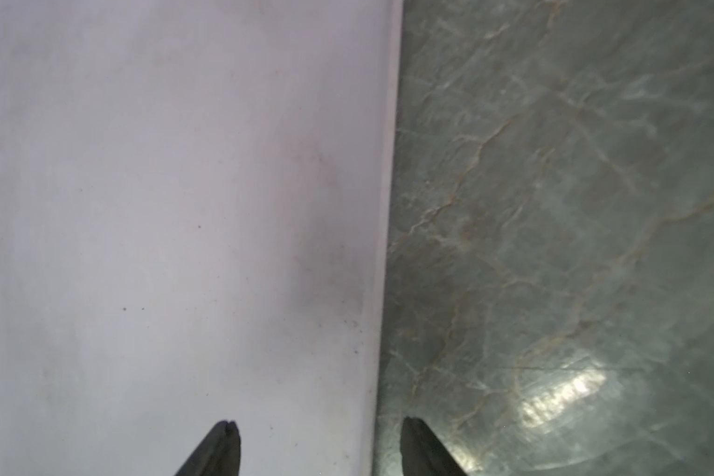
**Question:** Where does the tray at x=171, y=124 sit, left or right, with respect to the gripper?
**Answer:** Left.

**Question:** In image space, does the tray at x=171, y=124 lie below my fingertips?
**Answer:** No.

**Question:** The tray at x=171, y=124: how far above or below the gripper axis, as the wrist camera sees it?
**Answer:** Up 2.9 inches.

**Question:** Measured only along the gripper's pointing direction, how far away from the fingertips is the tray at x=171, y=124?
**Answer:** About 3.8 inches.

